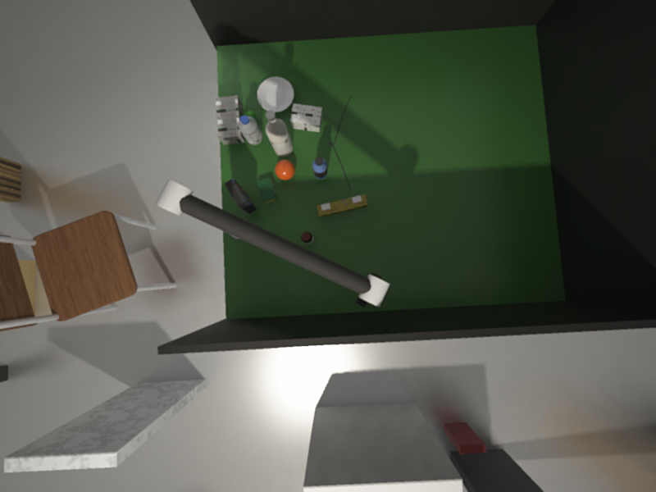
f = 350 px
From the lens, pixel column 462, row 157 is about 4.7 ft away.
Straight-line distance, the plate at column 275, row 94 to the box at column 240, row 196: 1.7 ft.
In this image, the depth of the sponge at column 267, row 190 is roughly 4.6 ft.
The extra depth of the plate at column 275, row 94 over the box at column 240, row 196 is 0.7 ft.
Pixel column 161, row 22 lies at roughly 7.5 ft from the camera.
